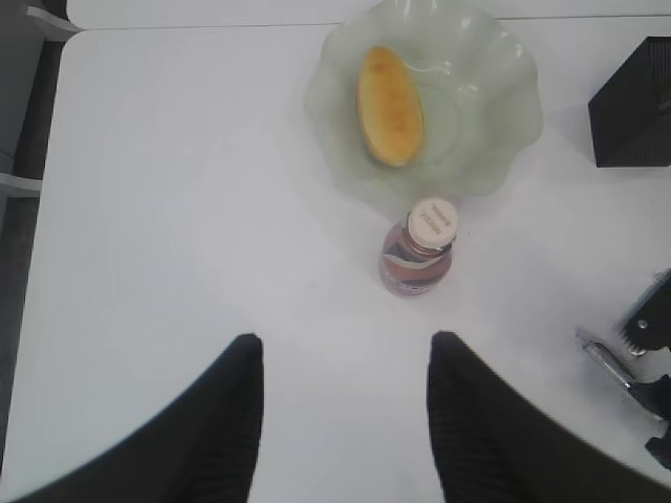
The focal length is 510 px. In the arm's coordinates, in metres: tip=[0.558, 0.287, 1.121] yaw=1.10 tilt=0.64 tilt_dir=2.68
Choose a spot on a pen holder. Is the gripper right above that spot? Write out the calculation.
Pen holder: pixel (634, 105)
Going straight down, the gripper lands at: (343, 376)
Gap right in the image ~ 0.247 m
Gap up in the image ~ 0.225 m
Image right, in the arm's axes = (cos(yaw), sin(yaw)) = (cos(1.10), sin(1.10)) = (0.454, 0.891)
Image up, in the arm's axes = (-sin(yaw), cos(yaw)) = (-0.891, 0.454)
Move = gap right * image right + gap up * image up = 0.247 * (0.454, 0.891) + 0.225 * (-0.891, 0.454) = (-0.088, 0.322) m
Goal = tip + move = (0.558, 0.287) + (-0.088, 0.322) = (0.470, 0.609) m
Distance to move = sqrt((-0.088)**2 + 0.322**2) = 0.334 m
Lined up (within 0.02 m)? 0.334 >= 0.02, so no
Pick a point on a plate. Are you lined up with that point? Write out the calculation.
Plate: pixel (502, 127)
Going straight down, the gripper lands at: (343, 376)
Gap right in the image ~ 0.151 m
Gap up in the image ~ 0.232 m
Image right, in the arm's axes = (cos(yaw), sin(yaw)) = (cos(1.10), sin(1.10)) = (0.454, 0.891)
Image up, in the arm's axes = (-sin(yaw), cos(yaw)) = (-0.891, 0.454)
Move = gap right * image right + gap up * image up = 0.151 * (0.454, 0.891) + 0.232 * (-0.891, 0.454) = (-0.138, 0.240) m
Goal = tip + move = (0.558, 0.287) + (-0.138, 0.240) = (0.420, 0.527) m
Distance to move = sqrt((-0.138)**2 + 0.240**2) = 0.277 m
Lined up (within 0.02 m)? 0.277 >= 0.02, so no
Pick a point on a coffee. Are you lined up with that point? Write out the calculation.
Coffee: pixel (419, 249)
Going straight down, the gripper lands at: (343, 376)
Gap right in the image ~ 0.051 m
Gap up in the image ~ 0.083 m
Image right, in the arm's axes = (cos(yaw), sin(yaw)) = (cos(1.10), sin(1.10)) = (0.454, 0.891)
Image up, in the arm's axes = (-sin(yaw), cos(yaw)) = (-0.891, 0.454)
Move = gap right * image right + gap up * image up = 0.051 * (0.454, 0.891) + 0.083 * (-0.891, 0.454) = (-0.051, 0.083) m
Goal = tip + move = (0.558, 0.287) + (-0.051, 0.083) = (0.507, 0.370) m
Distance to move = sqrt((-0.051)**2 + 0.083**2) = 0.097 m
Lined up (within 0.02 m)? 0.097 >= 0.02, so no
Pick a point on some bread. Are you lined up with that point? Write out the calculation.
Bread: pixel (387, 103)
Going straight down, the gripper lands at: (343, 376)
Gap right in the image ~ 0.038 m
Gap up in the image ~ 0.238 m
Image right, in the arm's axes = (cos(yaw), sin(yaw)) = (cos(1.10), sin(1.10)) = (0.454, 0.891)
Image up, in the arm's axes = (-sin(yaw), cos(yaw)) = (-0.891, 0.454)
Move = gap right * image right + gap up * image up = 0.038 * (0.454, 0.891) + 0.238 * (-0.891, 0.454) = (-0.195, 0.142) m
Goal = tip + move = (0.558, 0.287) + (-0.195, 0.142) = (0.363, 0.429) m
Distance to move = sqrt((-0.195)**2 + 0.142**2) = 0.241 m
Lined up (within 0.02 m)? 0.241 >= 0.02, so no
